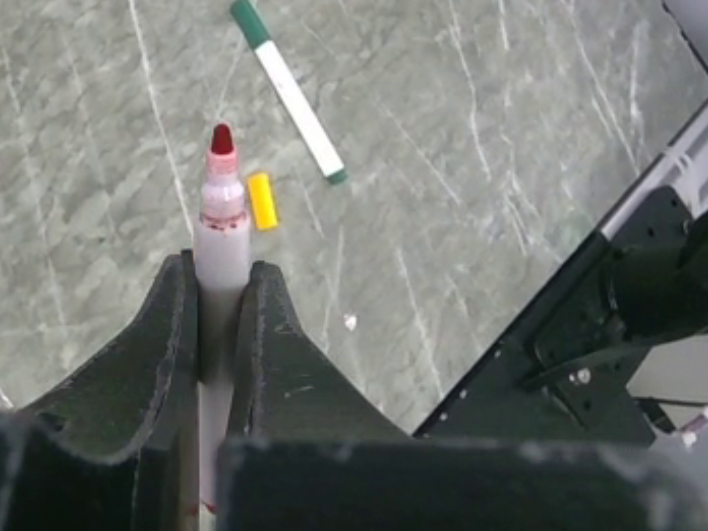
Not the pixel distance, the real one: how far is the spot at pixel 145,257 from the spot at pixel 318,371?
0.329 meters
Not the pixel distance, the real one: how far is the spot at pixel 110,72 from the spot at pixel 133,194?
0.069 meters
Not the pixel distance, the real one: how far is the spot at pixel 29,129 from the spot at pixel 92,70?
0.049 meters
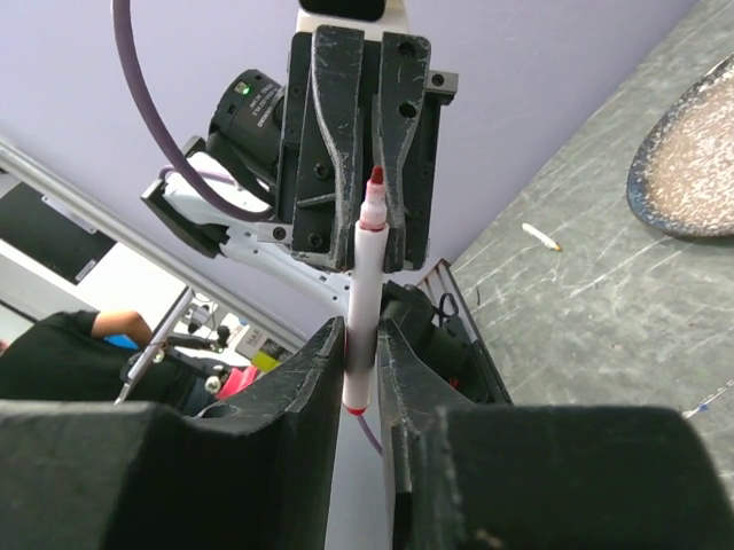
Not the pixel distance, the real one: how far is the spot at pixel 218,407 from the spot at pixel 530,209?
0.686 meters
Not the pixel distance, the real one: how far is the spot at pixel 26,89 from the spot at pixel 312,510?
0.880 meters
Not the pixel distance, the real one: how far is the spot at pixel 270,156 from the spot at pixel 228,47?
0.530 meters
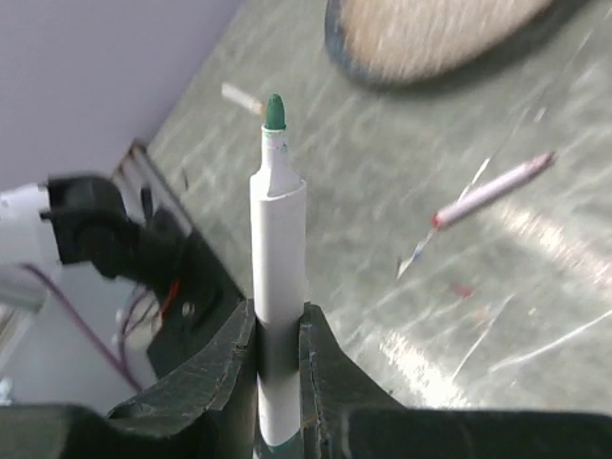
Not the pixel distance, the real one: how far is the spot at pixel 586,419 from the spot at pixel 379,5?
0.523 meters
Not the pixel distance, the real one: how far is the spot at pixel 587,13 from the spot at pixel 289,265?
0.344 meters
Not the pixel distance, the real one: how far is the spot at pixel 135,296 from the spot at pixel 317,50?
0.353 meters
